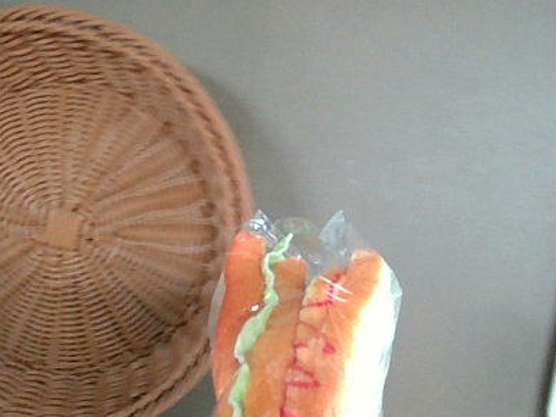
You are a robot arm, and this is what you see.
- the depth at point [122, 69]?
- 15.7 inches
- Give the depth of point [260, 2] relative to the camera.
- 16.9 inches
- What's the depth of point [174, 194] in this frame?
- 16.4 inches
- Report the point-to-point distance between point [174, 194] and point [78, 373].
- 6.1 inches
- Range to point [437, 138]?
- 16.2 inches
- What distance separates point [78, 373] from the camera?
- 16.8 inches
